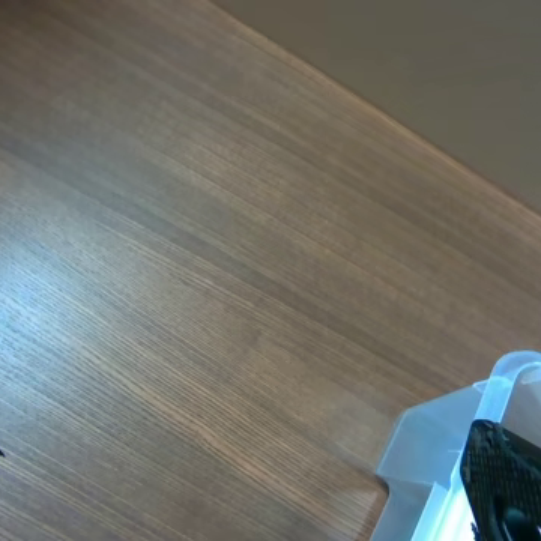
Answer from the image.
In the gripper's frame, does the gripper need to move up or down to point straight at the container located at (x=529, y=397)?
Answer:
down
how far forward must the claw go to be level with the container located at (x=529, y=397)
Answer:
roughly 0.171 metres
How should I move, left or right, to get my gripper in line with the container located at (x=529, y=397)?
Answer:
right
